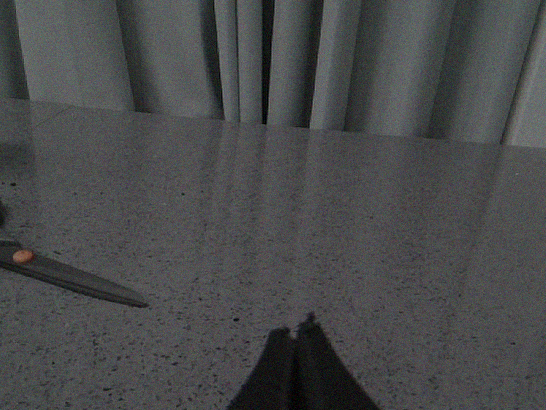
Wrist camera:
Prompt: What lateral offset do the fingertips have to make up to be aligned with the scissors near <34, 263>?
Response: Something like 146 millimeters to the left.

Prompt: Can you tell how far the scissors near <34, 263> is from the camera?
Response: Looks like 278 millimeters.

